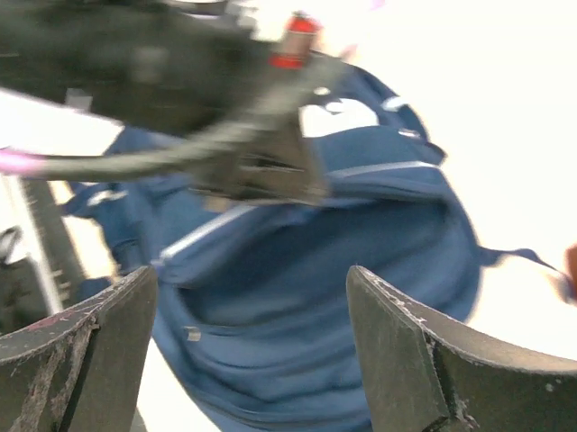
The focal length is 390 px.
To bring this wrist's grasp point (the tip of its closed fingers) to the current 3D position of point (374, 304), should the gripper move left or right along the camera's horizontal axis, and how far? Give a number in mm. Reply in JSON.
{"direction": "right", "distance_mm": 39}

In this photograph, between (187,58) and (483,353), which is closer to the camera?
(483,353)

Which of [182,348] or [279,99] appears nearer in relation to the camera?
[279,99]

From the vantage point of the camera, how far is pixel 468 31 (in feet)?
2.14

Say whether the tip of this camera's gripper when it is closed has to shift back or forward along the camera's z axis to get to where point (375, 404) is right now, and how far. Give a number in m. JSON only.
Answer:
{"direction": "back", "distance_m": 0.034}

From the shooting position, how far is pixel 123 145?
436mm

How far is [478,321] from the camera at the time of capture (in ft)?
1.33

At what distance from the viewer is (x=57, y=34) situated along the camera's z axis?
5.17 inches

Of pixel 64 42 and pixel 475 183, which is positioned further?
pixel 475 183

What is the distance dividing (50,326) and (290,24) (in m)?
0.13

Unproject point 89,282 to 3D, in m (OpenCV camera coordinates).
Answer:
(-0.227, 0.076, 0.428)

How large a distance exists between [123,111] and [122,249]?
26.5 centimetres

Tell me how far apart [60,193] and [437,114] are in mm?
533

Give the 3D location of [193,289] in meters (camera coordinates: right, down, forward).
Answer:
(-0.074, 0.057, 0.299)

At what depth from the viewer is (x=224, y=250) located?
274 mm

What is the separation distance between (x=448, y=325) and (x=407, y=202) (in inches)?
8.45

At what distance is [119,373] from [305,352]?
0.19 metres

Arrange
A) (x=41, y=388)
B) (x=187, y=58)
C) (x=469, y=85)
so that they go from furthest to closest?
(x=469, y=85) → (x=187, y=58) → (x=41, y=388)

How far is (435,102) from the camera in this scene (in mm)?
572

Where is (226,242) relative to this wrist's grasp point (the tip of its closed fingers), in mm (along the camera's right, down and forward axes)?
(-30, -3, 127)

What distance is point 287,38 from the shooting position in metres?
0.16

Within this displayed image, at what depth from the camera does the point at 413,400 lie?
0.09 metres

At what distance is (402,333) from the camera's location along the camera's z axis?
0.310ft

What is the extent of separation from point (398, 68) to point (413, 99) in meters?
0.07

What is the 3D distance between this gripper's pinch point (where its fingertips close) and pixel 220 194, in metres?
0.06

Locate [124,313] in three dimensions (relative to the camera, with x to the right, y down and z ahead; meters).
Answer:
(-0.046, 0.028, 0.107)

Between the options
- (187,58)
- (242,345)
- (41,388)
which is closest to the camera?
(41,388)
